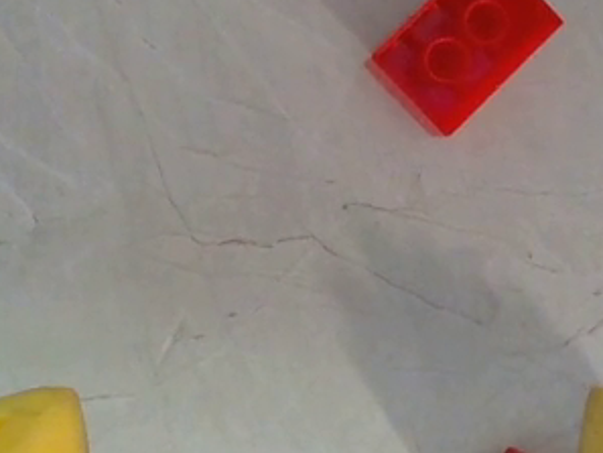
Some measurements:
measured distance the red lego near (465, 39) to point (325, 399): 11.6 cm
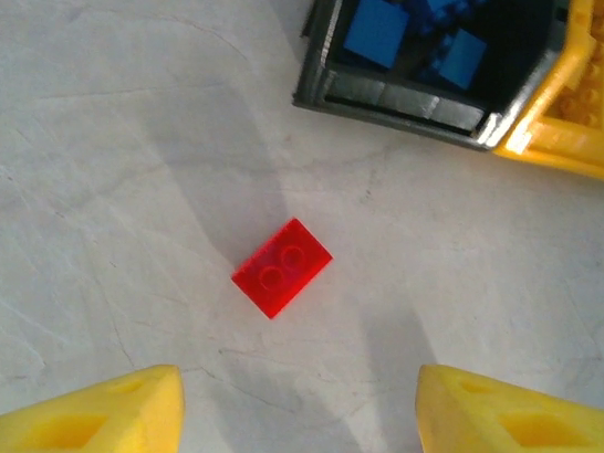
measured distance point (118, 148) to the red lego near (281, 267): 11.4 cm
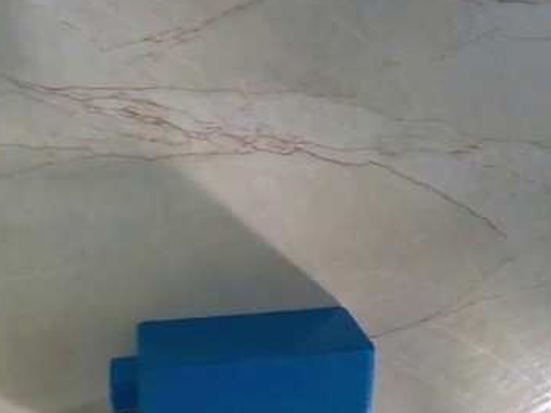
measured distance point (257, 7) to the tabletop near (226, 30): 0.6 cm
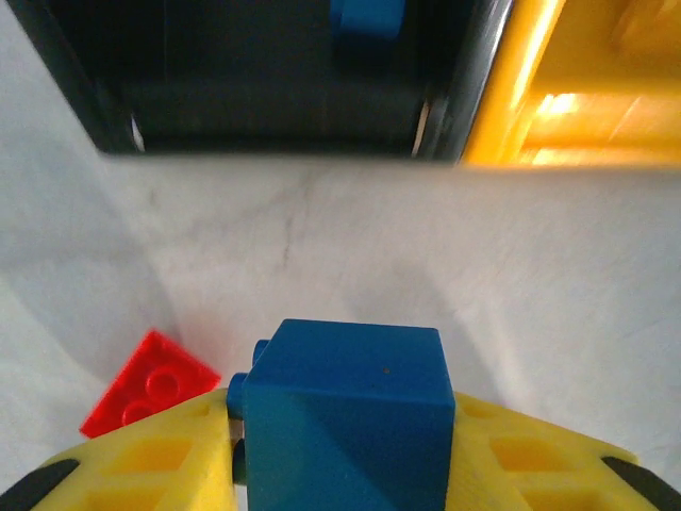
measured distance the blue lego near (351, 399) to the black container near (266, 85): 9.3 cm
